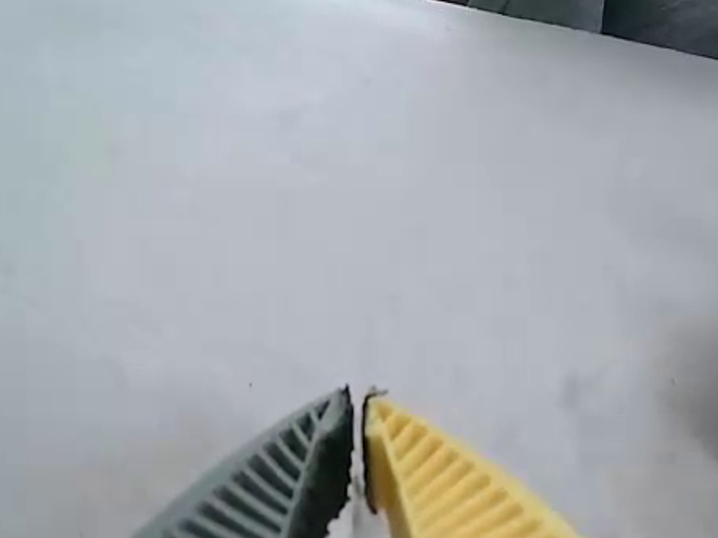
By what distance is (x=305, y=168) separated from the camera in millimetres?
283

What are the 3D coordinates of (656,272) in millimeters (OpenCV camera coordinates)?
(108, 1, 255)

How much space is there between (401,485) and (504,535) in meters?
0.02

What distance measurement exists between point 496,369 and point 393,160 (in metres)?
0.10

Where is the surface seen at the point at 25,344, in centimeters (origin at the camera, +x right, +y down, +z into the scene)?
(-10.1, 2.3, 22.2)

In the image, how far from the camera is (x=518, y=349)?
0.754 feet

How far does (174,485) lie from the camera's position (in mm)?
196

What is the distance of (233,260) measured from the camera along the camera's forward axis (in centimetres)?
24.9

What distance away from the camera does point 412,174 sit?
284 mm

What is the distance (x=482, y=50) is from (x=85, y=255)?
0.21m

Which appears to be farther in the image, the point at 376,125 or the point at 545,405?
the point at 376,125

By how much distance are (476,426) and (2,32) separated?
283mm

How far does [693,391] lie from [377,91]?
0.18m

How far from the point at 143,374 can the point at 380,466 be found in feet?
0.39

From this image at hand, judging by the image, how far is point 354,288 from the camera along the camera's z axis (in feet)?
0.80

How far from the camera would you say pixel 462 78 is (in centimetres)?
33.3

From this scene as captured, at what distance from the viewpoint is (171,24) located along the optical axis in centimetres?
34.6

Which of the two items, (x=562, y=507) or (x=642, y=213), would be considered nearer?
(x=562, y=507)

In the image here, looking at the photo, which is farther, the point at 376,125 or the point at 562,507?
the point at 376,125

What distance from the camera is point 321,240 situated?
10.13 inches

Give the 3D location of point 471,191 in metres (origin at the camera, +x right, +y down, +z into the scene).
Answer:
(0.045, -0.031, 0.279)
